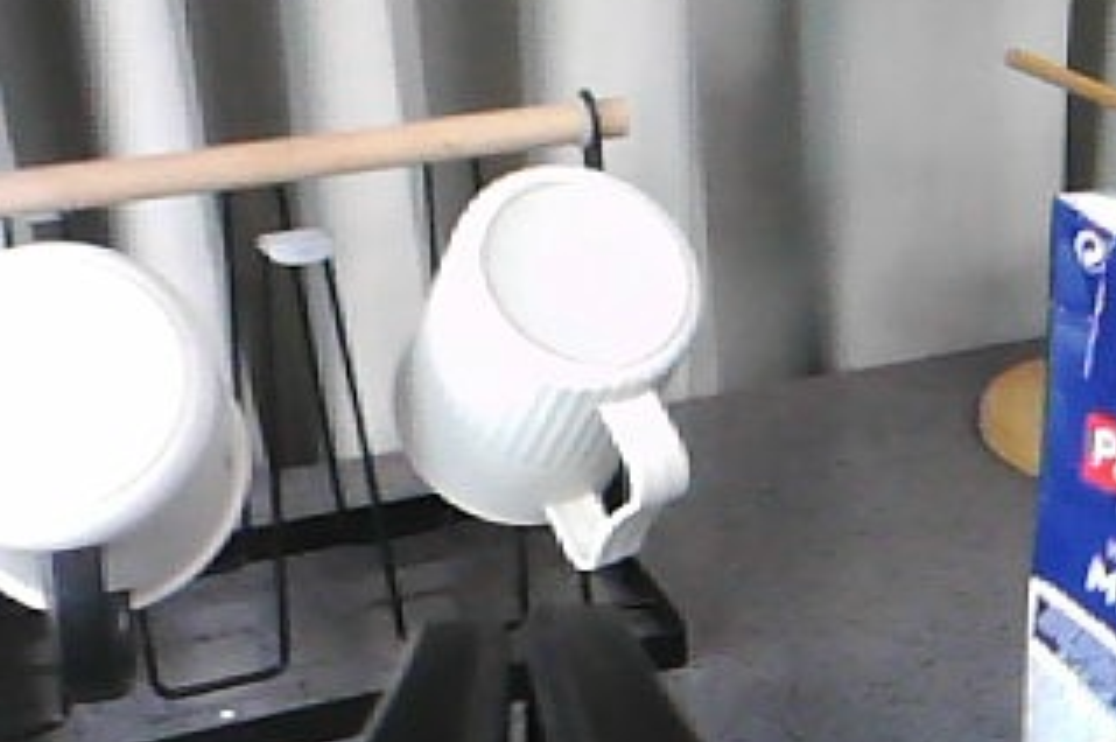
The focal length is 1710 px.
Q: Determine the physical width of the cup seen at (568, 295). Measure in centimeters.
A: ~7.4 centimeters
